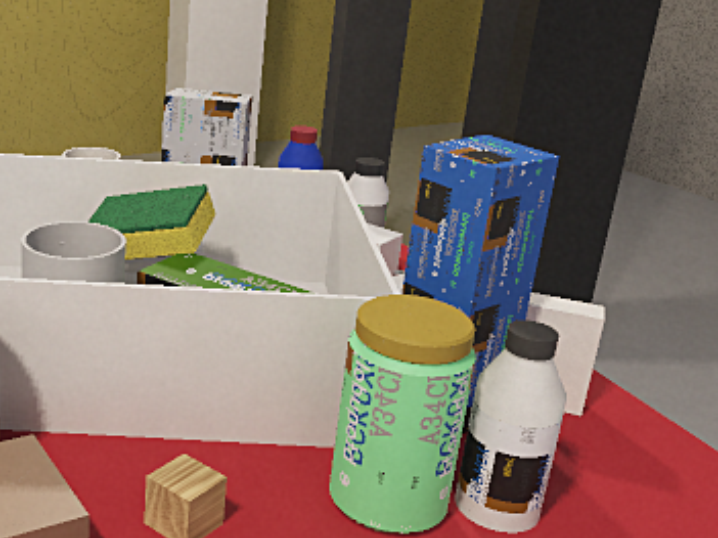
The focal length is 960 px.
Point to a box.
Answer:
(479, 234)

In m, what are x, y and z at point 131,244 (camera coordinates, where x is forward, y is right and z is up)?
(0.826, -0.199, 0.021)

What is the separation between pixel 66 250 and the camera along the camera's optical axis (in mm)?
769

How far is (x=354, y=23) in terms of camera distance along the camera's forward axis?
8.752 feet

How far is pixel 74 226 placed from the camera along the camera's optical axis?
0.763m

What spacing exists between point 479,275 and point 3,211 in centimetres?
48.0

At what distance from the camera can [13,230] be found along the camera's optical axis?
3.000 feet

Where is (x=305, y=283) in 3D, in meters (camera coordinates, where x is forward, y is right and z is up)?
(0.983, -0.056, -0.014)

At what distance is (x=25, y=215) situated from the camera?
0.911 meters

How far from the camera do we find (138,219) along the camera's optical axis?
82.6 cm

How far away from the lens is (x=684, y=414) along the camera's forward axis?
2345mm

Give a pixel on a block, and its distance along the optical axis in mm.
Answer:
(19, 508), 547 mm

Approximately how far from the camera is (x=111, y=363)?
26.12 inches
